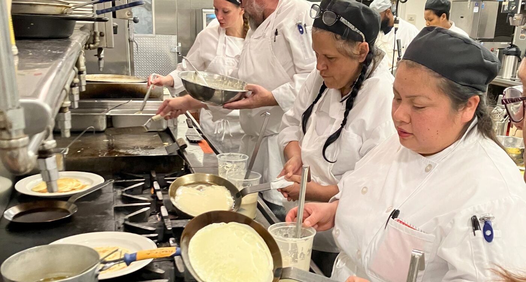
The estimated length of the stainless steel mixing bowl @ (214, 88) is 0.24 m.
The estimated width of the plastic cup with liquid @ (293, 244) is 0.10 m.
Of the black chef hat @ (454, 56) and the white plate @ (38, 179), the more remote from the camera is the white plate.
